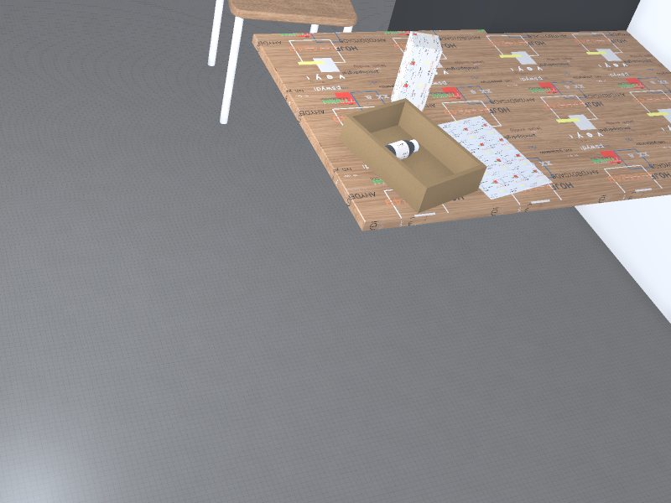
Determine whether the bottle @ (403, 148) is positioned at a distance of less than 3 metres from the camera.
Yep.
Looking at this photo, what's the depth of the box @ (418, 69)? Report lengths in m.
2.34 metres.
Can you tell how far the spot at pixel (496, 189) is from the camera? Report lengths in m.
2.28 metres.
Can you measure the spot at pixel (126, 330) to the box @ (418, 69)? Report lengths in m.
1.06 metres.
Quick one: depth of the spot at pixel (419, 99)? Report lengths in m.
2.40 metres.
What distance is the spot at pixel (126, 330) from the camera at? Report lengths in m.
2.57 metres.
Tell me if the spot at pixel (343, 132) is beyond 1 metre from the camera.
Yep.
